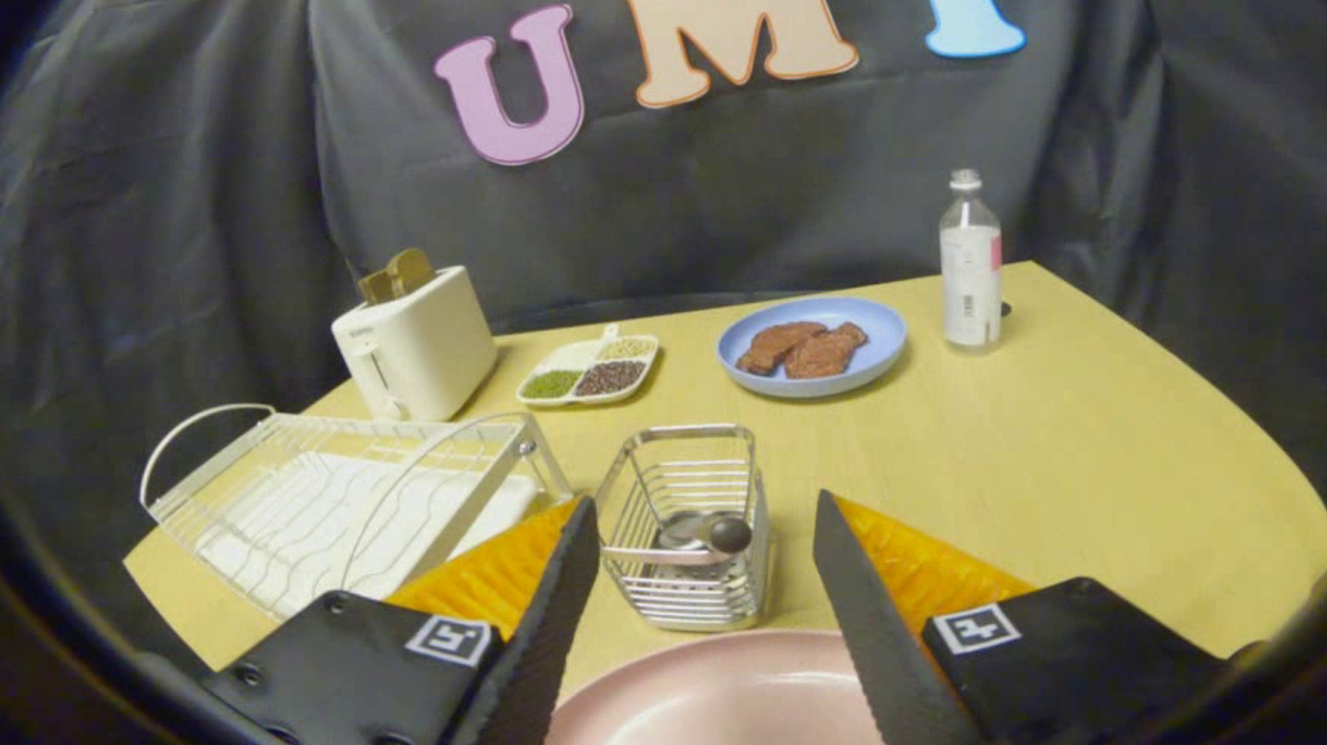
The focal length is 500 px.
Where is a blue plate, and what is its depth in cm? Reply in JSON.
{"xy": [828, 309], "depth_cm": 59.1}
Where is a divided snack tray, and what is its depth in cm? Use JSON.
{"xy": [617, 351], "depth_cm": 61.8}
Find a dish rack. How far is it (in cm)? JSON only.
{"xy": [332, 504], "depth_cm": 36.4}
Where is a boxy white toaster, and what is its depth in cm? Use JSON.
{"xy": [414, 340], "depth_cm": 50.8}
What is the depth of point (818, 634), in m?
0.20
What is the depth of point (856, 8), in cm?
61.6
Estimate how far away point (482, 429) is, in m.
0.34
